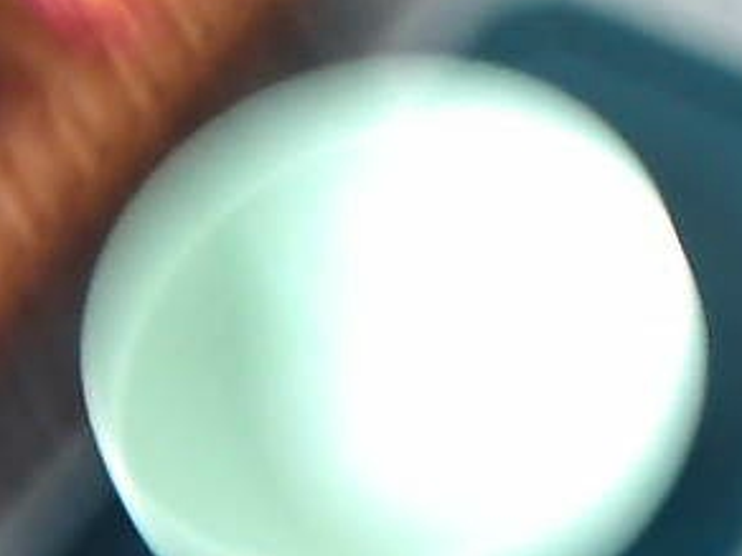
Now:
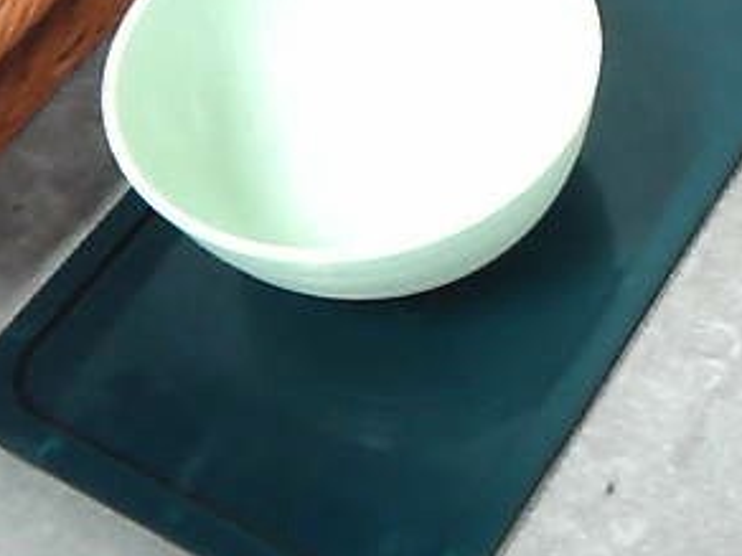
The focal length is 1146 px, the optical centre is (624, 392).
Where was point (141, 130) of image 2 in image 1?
[130, 407]
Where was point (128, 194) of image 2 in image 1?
hidden
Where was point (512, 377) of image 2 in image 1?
out of view
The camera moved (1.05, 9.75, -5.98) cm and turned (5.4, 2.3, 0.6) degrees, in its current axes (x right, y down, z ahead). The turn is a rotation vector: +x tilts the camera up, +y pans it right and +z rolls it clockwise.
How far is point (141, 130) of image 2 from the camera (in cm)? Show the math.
Match in image 1: (130, 407)
Lens distortion: small
With the camera's turn undone = (130, 407) rotated by (-5.4, -2.3, -0.6) degrees = (72, 522)
Shift in y = 522 − 130 = 392 px
Pixels from centre = 522 − 392 = 130 px
Depth = (focal length × move down − pixels from centre × move ahead) ÷ shift = (1146 × 9.75 − 130 × (-5.98)) ÷ 392 = (11173.5 − (-777.4)) ÷ 392 = 11950.9 ÷ 392 = 30.5 cm
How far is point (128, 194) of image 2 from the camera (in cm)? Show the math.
Match in image 1: hidden, so can't triangulate
Estimated depth ≈ 36.6 cm
